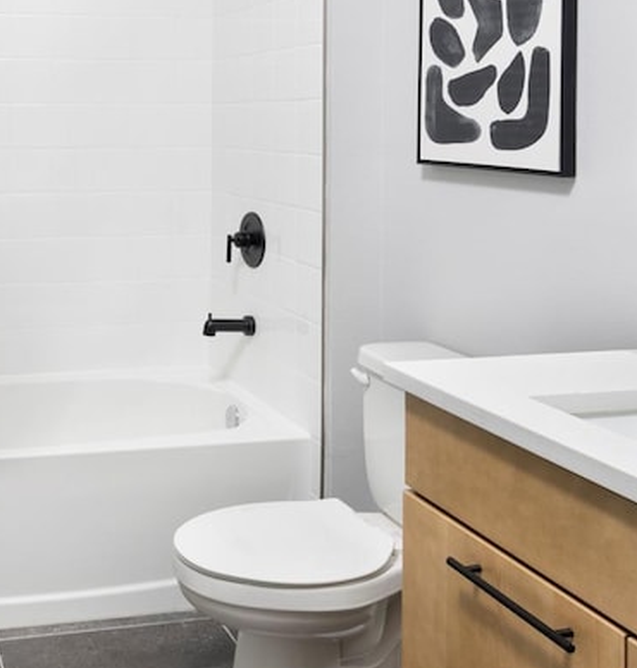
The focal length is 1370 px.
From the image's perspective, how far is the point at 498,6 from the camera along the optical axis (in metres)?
2.75

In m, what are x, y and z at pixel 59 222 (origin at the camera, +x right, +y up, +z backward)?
(-0.83, 0.36, -4.43)

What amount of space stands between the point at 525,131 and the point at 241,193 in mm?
1657

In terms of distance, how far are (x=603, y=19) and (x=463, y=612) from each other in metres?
1.17

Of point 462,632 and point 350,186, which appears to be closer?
point 462,632

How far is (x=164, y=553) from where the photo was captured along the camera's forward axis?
358 centimetres

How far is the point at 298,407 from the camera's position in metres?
3.74

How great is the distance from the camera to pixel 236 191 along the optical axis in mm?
4277

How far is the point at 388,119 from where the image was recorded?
339 centimetres

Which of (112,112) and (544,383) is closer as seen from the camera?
(544,383)

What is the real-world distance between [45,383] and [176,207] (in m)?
0.71

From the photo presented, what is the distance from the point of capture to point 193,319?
4.61m

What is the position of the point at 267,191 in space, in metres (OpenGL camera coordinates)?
(-0.15, 0.41, -3.95)

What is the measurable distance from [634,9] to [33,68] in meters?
2.48

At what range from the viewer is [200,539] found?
9.09ft

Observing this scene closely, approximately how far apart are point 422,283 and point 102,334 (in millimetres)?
1602

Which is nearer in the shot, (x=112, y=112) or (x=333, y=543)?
(x=333, y=543)

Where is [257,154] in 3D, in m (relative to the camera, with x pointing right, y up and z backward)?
(-0.18, 0.53, -4.03)

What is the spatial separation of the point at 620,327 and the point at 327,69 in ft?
4.33

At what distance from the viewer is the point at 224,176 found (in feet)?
14.5

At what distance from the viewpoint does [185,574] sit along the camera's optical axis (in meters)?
2.70

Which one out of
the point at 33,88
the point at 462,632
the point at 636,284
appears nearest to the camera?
the point at 462,632

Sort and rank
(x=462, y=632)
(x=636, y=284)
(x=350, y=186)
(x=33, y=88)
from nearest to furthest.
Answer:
1. (x=462, y=632)
2. (x=636, y=284)
3. (x=350, y=186)
4. (x=33, y=88)
